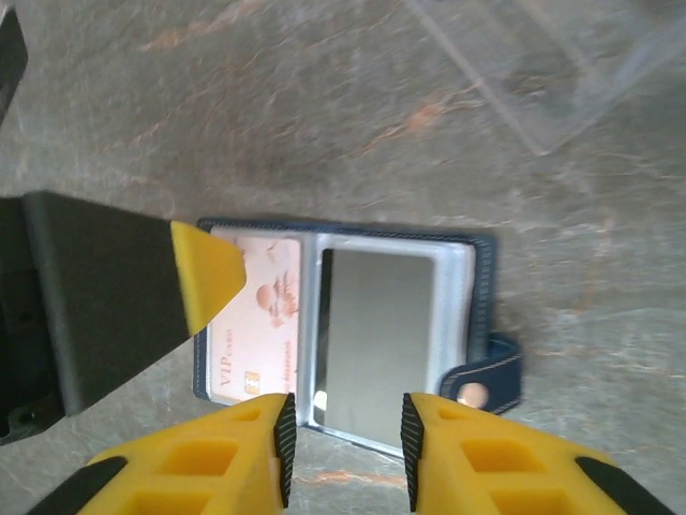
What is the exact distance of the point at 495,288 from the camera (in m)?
0.174

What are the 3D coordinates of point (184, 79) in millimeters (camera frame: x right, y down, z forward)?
(-93, -100, 239)

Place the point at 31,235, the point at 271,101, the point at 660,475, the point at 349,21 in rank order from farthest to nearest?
the point at 271,101 > the point at 349,21 > the point at 660,475 > the point at 31,235

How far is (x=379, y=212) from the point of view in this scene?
194 mm

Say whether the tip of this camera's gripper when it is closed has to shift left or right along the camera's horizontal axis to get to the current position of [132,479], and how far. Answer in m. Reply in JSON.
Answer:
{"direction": "left", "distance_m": 0.030}

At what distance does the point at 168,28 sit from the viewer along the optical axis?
243mm

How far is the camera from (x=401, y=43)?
185 mm

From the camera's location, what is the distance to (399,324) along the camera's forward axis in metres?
0.183

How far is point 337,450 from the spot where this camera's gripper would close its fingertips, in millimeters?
133

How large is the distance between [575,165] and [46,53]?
0.344 m

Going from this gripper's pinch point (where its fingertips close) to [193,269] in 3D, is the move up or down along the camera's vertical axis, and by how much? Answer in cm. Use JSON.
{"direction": "up", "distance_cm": 3.0}

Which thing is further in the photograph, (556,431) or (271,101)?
(271,101)

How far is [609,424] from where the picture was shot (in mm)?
159

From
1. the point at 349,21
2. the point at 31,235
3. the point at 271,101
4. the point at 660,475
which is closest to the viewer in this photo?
the point at 31,235

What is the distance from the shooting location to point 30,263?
0.109m

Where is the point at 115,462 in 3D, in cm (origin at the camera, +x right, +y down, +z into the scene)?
(-3.4, 3.1, 6.1)

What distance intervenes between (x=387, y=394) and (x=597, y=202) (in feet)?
0.381

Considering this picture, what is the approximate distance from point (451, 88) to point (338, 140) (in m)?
0.056

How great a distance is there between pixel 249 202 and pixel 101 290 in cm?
12.0

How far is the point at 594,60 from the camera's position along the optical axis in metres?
0.155

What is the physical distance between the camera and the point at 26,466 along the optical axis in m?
0.329

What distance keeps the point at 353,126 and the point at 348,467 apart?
16.7 centimetres

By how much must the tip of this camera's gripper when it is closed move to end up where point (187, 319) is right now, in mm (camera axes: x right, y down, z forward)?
(-48, -16, 32)

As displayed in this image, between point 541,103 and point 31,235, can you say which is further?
point 541,103

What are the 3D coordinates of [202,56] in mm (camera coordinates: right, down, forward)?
(-81, -111, 233)

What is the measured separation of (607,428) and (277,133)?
19.6 cm

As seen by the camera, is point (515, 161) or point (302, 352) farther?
point (302, 352)
